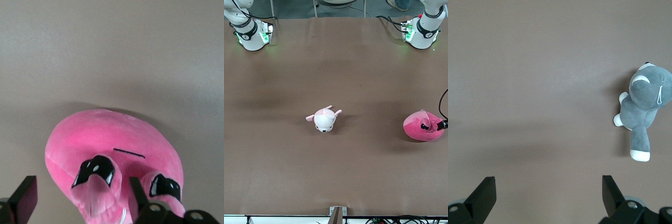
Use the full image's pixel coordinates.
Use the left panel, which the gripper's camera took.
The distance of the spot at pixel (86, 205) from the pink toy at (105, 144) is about 7.0 centimetres.
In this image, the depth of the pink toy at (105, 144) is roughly 22.7 centimetres.
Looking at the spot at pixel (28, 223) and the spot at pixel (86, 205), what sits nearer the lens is the spot at pixel (86, 205).
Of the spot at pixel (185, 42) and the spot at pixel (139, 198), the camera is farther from the spot at pixel (185, 42).
